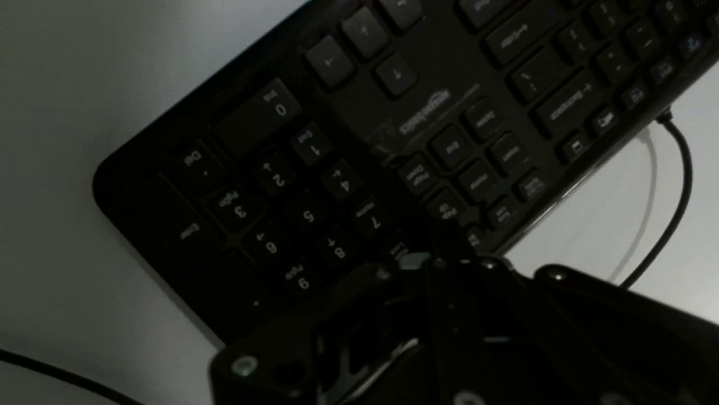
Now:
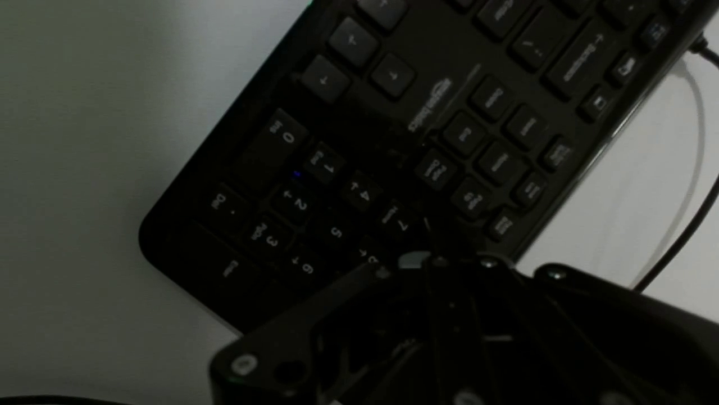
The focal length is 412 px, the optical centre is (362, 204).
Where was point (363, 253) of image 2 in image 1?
[331, 243]
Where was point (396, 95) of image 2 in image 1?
[396, 95]
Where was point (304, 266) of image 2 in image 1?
[268, 245]
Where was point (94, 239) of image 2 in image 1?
[40, 171]
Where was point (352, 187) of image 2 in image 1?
[334, 174]
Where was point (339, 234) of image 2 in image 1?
[311, 218]
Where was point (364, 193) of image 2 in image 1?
[344, 183]
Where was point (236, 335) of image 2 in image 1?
[175, 304]
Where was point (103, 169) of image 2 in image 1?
[68, 97]
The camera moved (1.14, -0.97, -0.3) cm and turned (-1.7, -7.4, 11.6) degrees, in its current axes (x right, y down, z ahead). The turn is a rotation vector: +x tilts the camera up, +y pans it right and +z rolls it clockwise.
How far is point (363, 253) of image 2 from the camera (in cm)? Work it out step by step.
In image 1: (331, 243)
Lens distortion: small
With the camera's turn undone = (331, 243) rotated by (1.7, 7.4, -11.6) degrees = (391, 231)
Shift in x = 391 - 363 = 28 px
Pixels from centre = 391 - 362 = 29 px
Depth = (focal length · move right - pixels from centre · move ahead) / shift = (412 · 1.14 - 29 · (-0.3)) / 28 = (469.68 - (-8.7)) / 28 = 478.38 / 28 = 17.1 cm
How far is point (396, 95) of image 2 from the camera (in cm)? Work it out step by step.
In image 1: (396, 95)
Lens distortion: small
With the camera's turn undone = (396, 95) rotated by (1.7, 7.4, -11.6) degrees = (426, 70)
Shift in x = 426 - 396 = 30 px
Pixels from centre = 426 - 362 = 64 px
Depth = (focal length · move right - pixels from centre · move ahead) / shift = (412 · 1.14 - 64 · (-0.3)) / 30 = (469.68 - (-19.2)) / 30 = 488.88 / 30 = 16.3 cm
